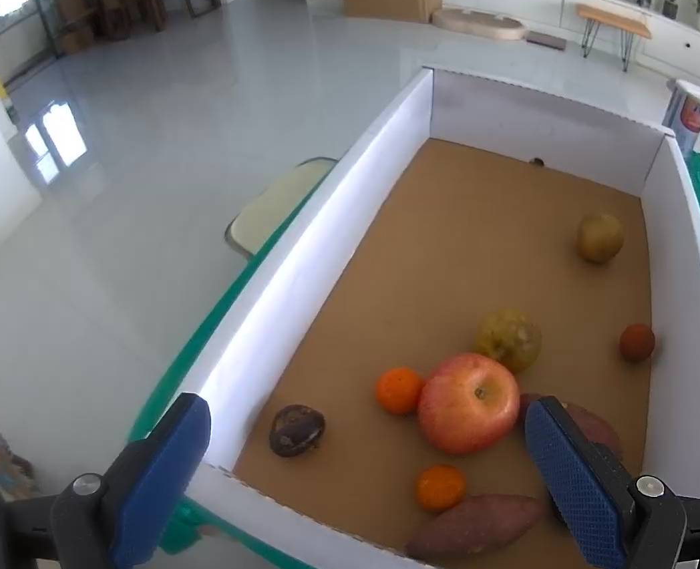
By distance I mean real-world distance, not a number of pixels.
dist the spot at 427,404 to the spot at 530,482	3.9 inches
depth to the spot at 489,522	7.9 inches
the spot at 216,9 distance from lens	127.8 inches
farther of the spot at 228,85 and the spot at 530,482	the spot at 228,85
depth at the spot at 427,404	9.5 inches
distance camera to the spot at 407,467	10.2 inches
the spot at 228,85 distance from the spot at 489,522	88.0 inches
